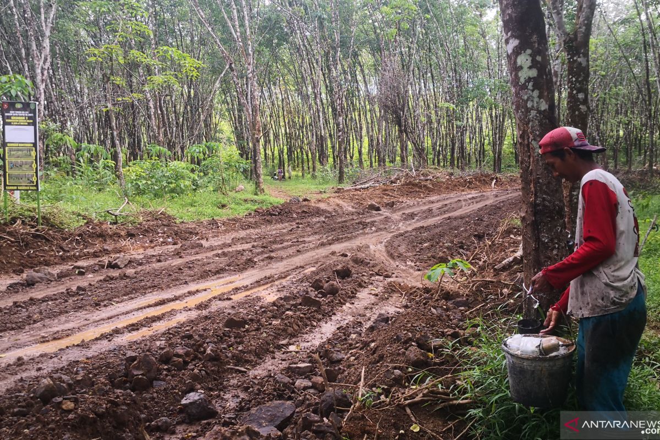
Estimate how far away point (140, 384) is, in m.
3.043
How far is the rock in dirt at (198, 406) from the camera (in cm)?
287.9
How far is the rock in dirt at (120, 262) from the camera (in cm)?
615.2
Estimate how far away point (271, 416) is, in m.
2.768
